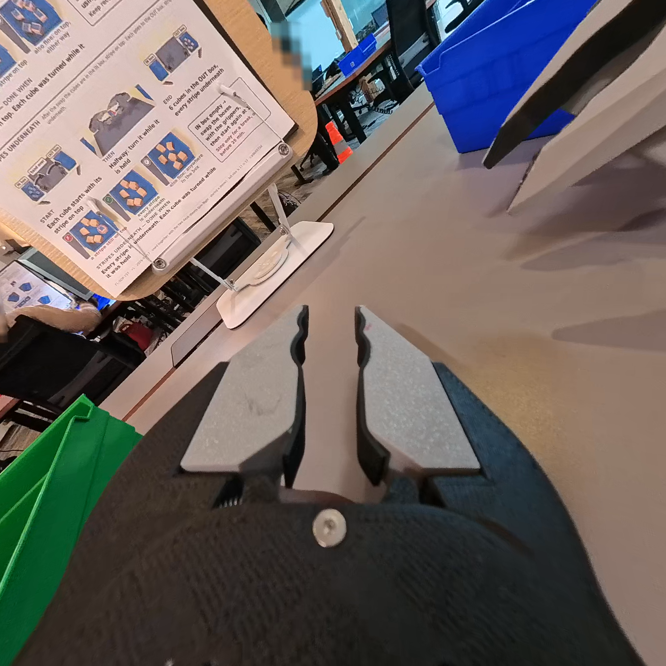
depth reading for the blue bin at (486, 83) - 25.9 cm
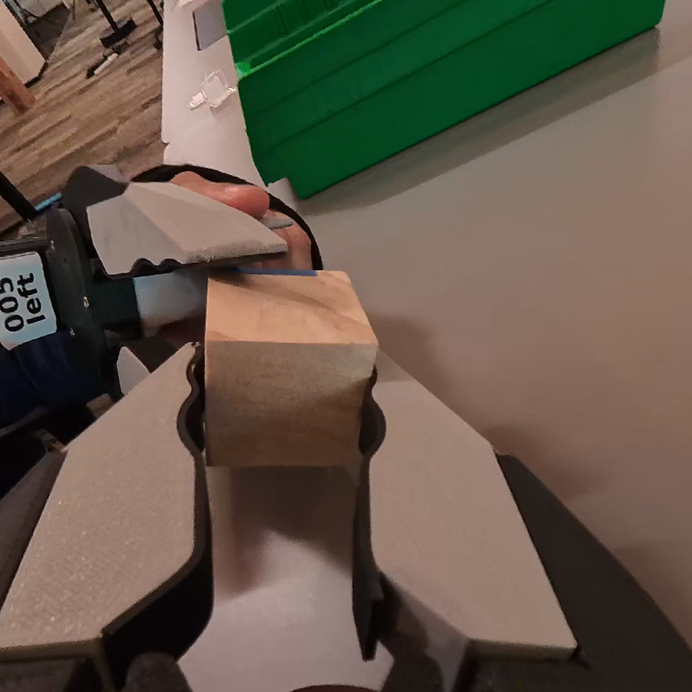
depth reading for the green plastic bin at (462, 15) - 34.6 cm
